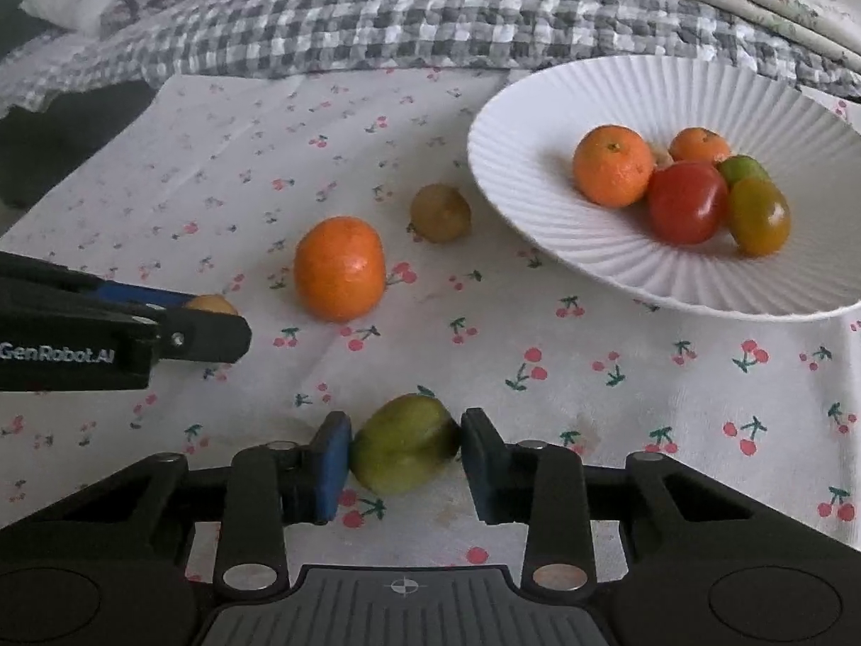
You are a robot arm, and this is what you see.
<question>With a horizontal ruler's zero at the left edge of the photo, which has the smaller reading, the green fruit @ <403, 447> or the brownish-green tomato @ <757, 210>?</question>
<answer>The green fruit</answer>
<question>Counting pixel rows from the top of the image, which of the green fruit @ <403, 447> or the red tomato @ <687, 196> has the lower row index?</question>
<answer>The red tomato</answer>
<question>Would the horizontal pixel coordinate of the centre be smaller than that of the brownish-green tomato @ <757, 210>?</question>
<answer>Yes</answer>
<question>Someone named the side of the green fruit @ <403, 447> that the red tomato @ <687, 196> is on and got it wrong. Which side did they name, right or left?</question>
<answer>Left</answer>
